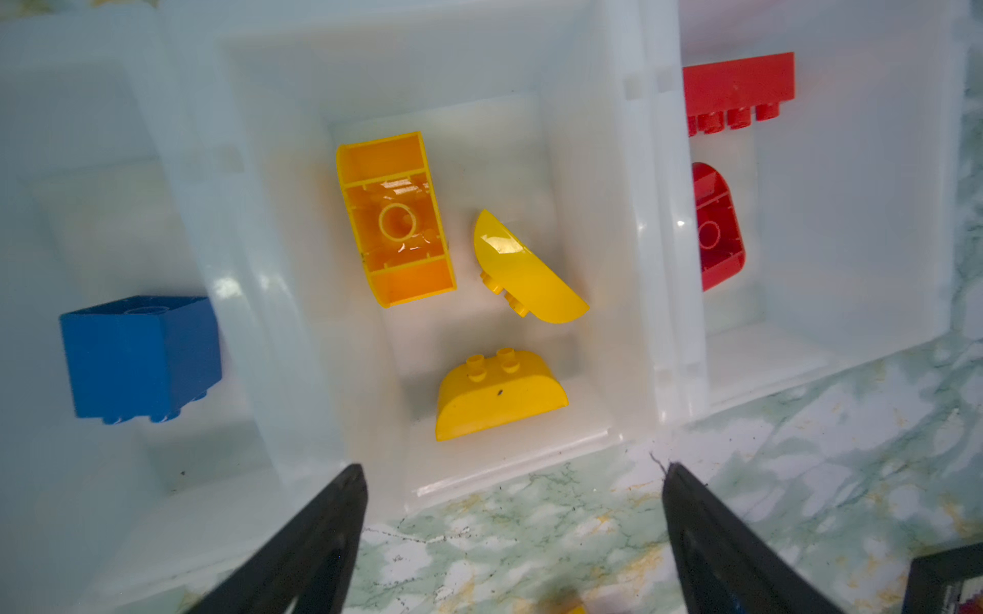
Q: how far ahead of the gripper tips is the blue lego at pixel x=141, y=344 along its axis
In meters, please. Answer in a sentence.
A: Only counting the approach direction, the blue lego at pixel x=141, y=344 is forward of the fingertip plane by 0.047 meters.
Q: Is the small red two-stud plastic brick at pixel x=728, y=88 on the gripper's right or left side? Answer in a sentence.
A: The side of the gripper that the small red two-stud plastic brick at pixel x=728, y=88 is on is the right.
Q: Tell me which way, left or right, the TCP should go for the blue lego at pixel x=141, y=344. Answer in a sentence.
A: Measured against the claw, the blue lego at pixel x=141, y=344 lies left.
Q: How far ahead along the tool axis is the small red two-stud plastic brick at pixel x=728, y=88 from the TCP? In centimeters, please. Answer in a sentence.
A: The axial distance from the jaws to the small red two-stud plastic brick at pixel x=728, y=88 is 10.9 centimeters.
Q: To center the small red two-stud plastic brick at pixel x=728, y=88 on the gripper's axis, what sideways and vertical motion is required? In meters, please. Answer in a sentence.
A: Aligning the claw with the small red two-stud plastic brick at pixel x=728, y=88 in the gripper's frame takes 0.097 meters right and 0.092 meters up.
